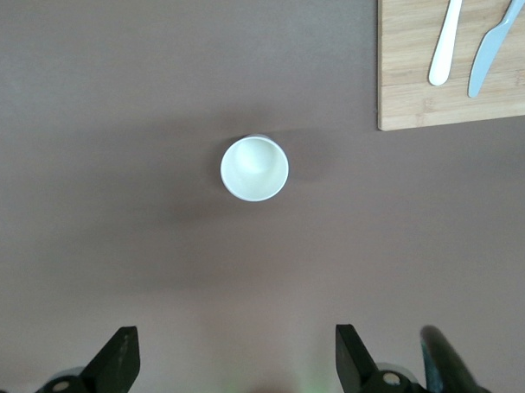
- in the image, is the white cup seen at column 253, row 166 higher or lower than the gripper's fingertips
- higher
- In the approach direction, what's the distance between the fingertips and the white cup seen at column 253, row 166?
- about 29.7 centimetres
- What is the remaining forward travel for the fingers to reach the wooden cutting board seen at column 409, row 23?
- about 24.9 centimetres
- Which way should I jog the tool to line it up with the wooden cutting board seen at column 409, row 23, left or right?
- right
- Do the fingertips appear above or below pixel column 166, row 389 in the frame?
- above
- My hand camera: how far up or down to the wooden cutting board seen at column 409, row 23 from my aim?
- 24.7 centimetres up
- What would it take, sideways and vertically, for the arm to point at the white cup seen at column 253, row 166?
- 0.7 centimetres right; 8.3 centimetres up
